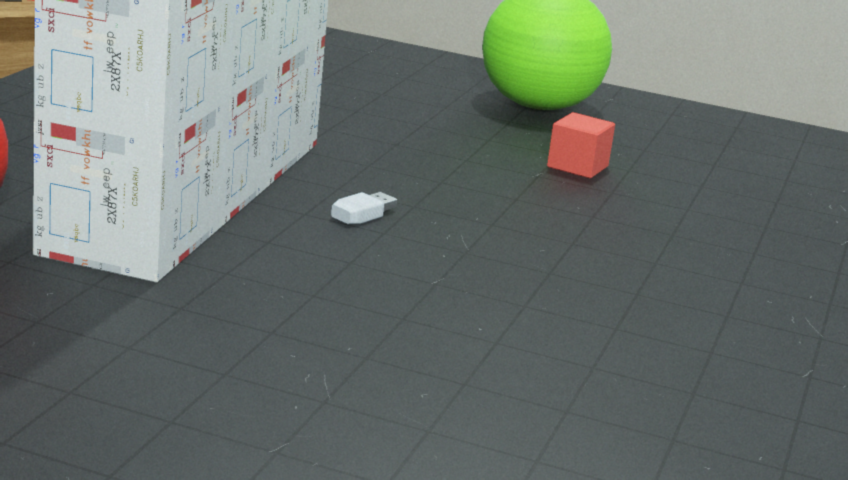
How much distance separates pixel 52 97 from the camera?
0.627 metres

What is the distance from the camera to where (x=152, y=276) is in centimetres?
64.5

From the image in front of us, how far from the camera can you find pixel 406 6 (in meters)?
3.336

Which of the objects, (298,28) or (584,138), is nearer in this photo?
(298,28)

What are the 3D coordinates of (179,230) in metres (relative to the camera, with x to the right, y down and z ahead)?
(-0.108, -0.004, 0.658)

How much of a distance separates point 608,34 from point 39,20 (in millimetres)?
409

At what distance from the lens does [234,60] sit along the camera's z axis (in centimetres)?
68.2

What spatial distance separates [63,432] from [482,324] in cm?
19.5

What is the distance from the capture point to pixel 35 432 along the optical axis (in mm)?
523

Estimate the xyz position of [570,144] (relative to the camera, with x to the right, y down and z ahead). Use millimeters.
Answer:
(81, -53, 829)

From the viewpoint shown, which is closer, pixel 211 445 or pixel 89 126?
pixel 211 445

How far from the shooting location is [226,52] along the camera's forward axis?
0.670 meters

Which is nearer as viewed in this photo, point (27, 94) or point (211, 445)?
point (211, 445)

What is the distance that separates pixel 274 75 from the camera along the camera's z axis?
2.427 ft

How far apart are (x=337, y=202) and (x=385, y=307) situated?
0.102 m

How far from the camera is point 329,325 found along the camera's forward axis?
0.626 metres

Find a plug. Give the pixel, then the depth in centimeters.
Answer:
[362,207], 73.0 centimeters

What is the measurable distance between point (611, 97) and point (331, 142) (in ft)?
0.752
